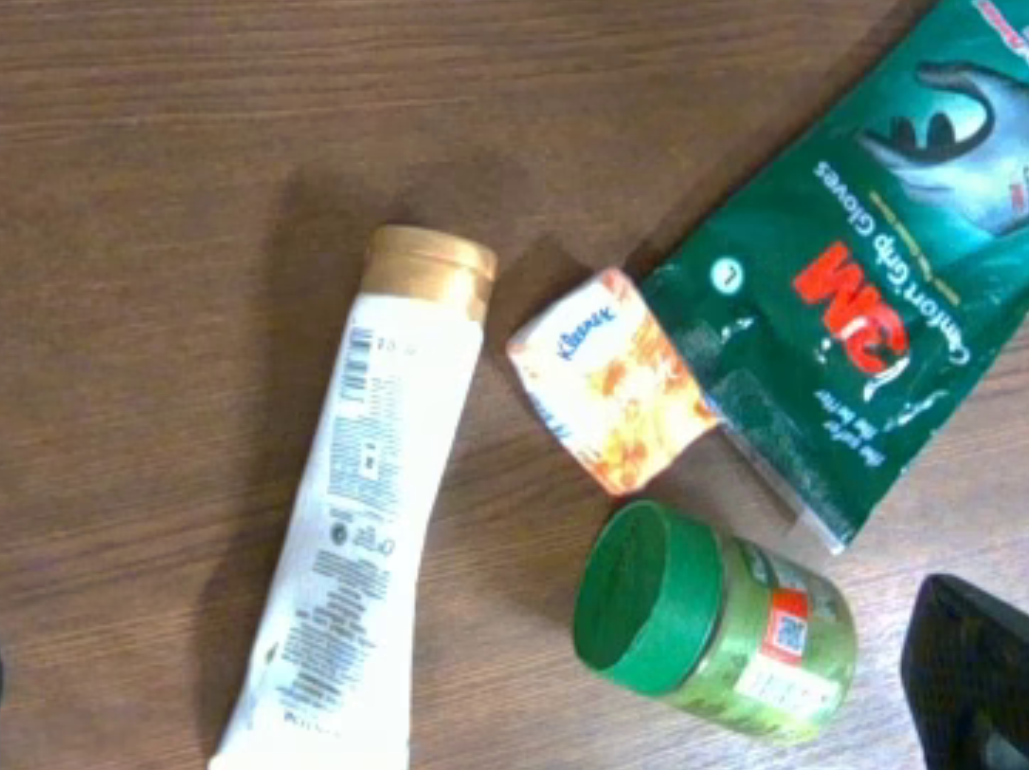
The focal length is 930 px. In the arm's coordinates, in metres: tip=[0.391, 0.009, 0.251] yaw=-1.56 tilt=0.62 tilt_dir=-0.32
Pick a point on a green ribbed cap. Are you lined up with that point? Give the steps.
Green ribbed cap: pixel (646, 603)
Going straight down, the gripper lands at: (295, 481)
Error right in the image ≈ 0.117 m
Error up in the image ≈ -0.038 m
Image right, in the arm's axes = (cos(yaw), sin(yaw)) = (cos(-1.56), sin(-1.56)) = (0.011, -1.000)
Image up, in the arm's axes = (-sin(yaw), cos(yaw)) = (1.000, 0.011)
Move = error right × image right + error up × image up = 0.117 × (0.011, -1.000) + (-0.038) × (1.000, 0.011) = (-0.037, -0.117) m
Target = tip + move = (0.391, 0.009) + (-0.037, -0.117) = (0.354, -0.108) m
Distance to move = √((-0.037)² + (-0.117)²) = 0.123 m
Lined up (within 0.02 m)? 0.123 ≥ 0.02, so no
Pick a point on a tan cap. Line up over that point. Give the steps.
Tan cap: pixel (427, 265)
Going straight down, the gripper lands at: (295, 481)
Error right in the image ≈ 0.041 m
Error up in the image ≈ 0.077 m
Image right, in the arm's axes = (cos(yaw), sin(yaw)) = (cos(-1.56), sin(-1.56)) = (0.011, -1.000)
Image up, in the arm's axes = (-sin(yaw), cos(yaw)) = (1.000, 0.011)
Move = error right × image right + error up × image up = 0.041 × (0.011, -1.000) + 0.077 × (1.000, 0.011) = (0.077, -0.040) m
Target = tip + move = (0.391, 0.009) + (0.077, -0.040) = (0.468, -0.031) m
Distance to move = √(0.077² + (-0.040)²) = 0.087 m
Lined up to begin with (within 0.02 m)? 0.087 ≥ 0.02, so no
